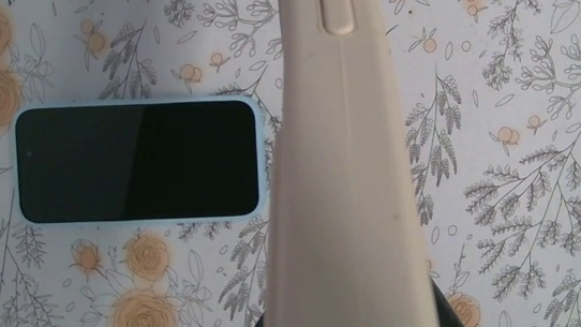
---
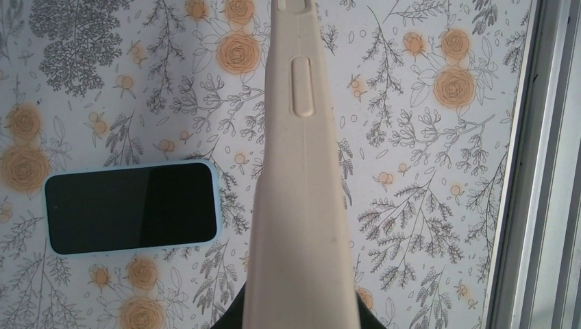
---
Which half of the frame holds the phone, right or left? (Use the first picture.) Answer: left
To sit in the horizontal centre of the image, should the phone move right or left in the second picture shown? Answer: right
